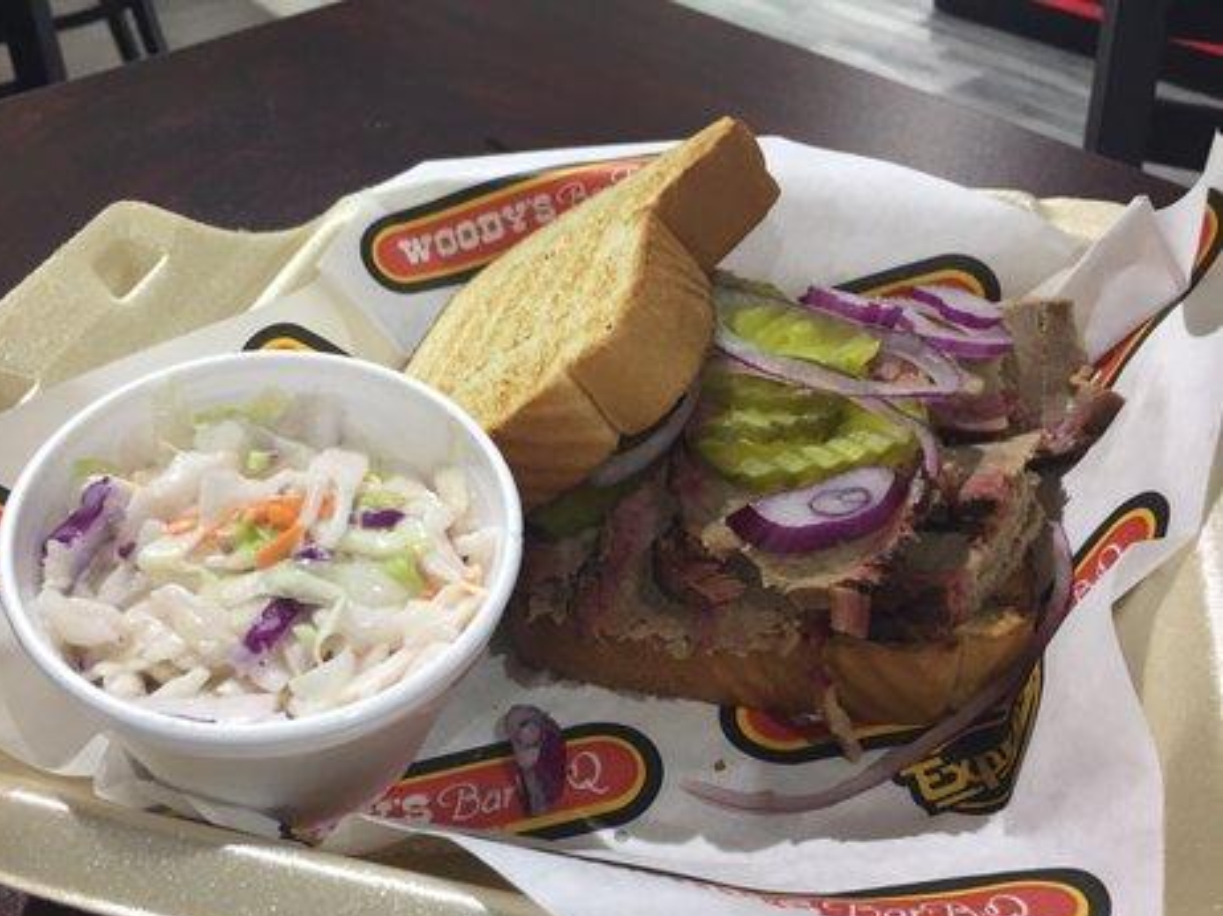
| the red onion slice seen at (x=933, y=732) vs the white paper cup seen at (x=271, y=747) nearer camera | the white paper cup |
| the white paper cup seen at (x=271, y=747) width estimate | 0.090 meters |
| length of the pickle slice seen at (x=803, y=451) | 0.045 meters |
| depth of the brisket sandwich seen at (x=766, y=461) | 0.442 meters |
